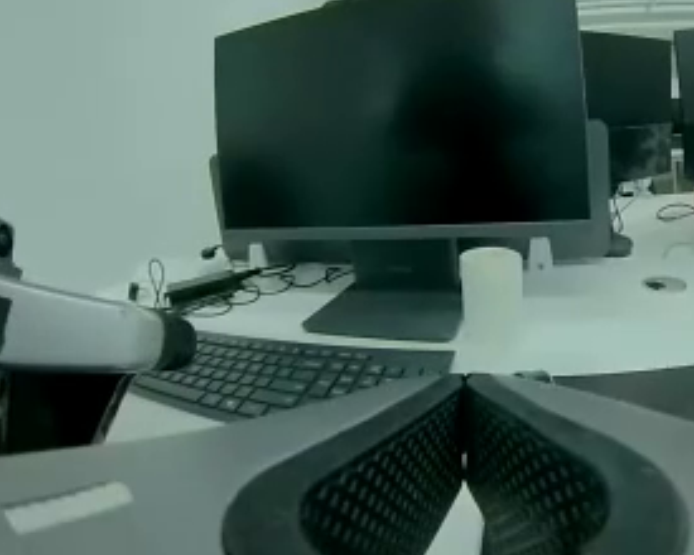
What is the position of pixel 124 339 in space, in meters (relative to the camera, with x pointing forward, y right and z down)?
(0.123, -0.071, 0.021)

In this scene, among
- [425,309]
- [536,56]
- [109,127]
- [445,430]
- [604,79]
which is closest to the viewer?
[445,430]

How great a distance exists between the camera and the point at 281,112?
1.643ft

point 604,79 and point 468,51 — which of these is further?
point 604,79

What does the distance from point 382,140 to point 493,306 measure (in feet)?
0.78

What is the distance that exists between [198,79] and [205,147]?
35.8 cm

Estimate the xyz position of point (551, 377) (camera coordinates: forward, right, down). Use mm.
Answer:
(326, 185, 102)

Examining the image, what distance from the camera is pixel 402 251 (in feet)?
1.81

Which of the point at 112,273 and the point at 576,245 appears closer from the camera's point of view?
the point at 576,245

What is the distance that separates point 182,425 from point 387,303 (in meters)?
0.29

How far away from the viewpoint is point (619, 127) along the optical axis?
2.231 feet

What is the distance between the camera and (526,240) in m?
0.58

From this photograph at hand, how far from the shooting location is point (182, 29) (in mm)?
1710

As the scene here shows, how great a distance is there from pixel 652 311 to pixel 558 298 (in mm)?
126

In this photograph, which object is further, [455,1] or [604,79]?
[604,79]

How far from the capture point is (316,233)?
524mm

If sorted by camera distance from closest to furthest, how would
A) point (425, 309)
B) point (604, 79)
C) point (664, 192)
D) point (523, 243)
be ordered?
1. point (425, 309)
2. point (523, 243)
3. point (604, 79)
4. point (664, 192)

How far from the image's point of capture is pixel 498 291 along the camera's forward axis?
1.211 feet

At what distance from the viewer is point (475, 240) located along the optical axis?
57.7cm

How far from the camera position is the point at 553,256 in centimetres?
56.5

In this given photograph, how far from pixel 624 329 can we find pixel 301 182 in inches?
17.50

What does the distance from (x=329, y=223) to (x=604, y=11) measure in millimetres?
3331

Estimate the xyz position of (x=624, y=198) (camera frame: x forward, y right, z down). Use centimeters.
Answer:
(91.7, 81.9, -21.2)
